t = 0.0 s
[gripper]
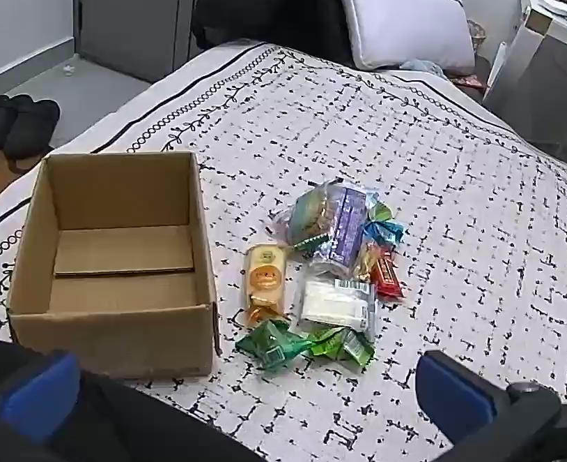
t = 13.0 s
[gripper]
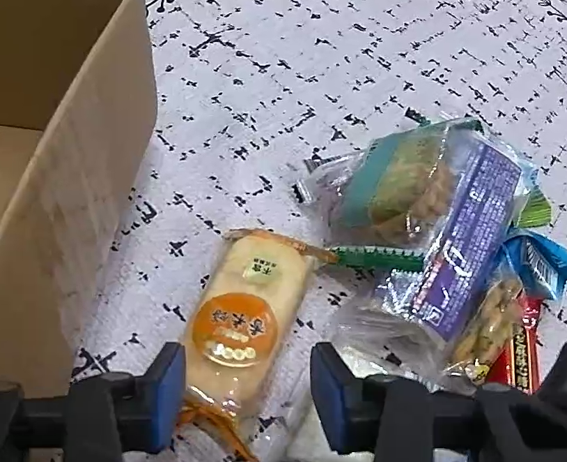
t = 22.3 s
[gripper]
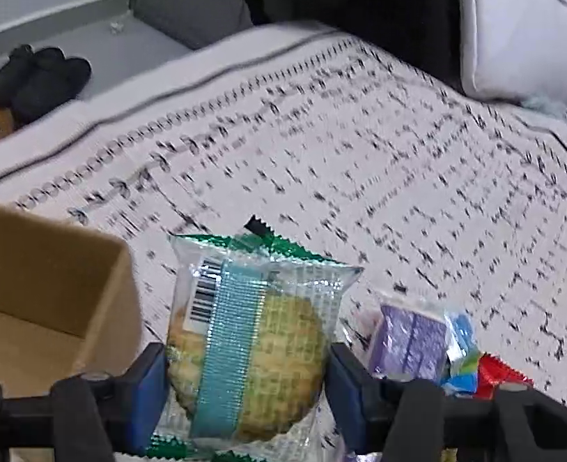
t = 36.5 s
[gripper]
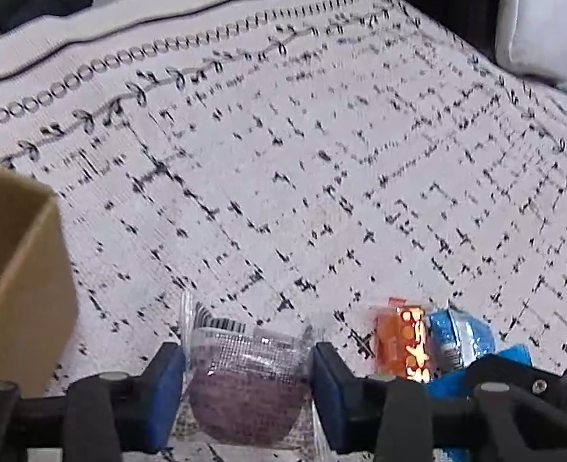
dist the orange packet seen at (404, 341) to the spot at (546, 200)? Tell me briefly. 229 millimeters or so.
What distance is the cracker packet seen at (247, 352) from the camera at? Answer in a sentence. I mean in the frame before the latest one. It's 129 millimeters away.
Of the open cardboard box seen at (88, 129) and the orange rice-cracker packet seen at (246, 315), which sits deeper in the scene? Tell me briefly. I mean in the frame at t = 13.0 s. Probably the orange rice-cracker packet.
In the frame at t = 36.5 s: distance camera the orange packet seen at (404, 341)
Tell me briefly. Somewhere near 255 millimeters.
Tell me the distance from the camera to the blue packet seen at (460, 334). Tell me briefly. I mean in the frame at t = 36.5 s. 260 millimeters from the camera.
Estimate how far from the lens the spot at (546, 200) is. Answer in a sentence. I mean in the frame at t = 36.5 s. That's 397 millimeters.
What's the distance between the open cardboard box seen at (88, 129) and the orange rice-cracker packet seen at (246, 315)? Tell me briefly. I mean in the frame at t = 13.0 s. Somewhere around 85 millimeters.
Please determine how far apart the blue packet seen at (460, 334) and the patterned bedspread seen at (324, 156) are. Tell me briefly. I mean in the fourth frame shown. Roughly 145 millimeters in a straight line.
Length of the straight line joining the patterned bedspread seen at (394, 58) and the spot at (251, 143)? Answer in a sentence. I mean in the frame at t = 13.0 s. They're about 136 millimeters apart.
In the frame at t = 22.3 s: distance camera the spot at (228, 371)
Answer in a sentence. Its depth is about 128 millimeters.
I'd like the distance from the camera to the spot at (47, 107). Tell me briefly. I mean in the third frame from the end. 230 millimeters.
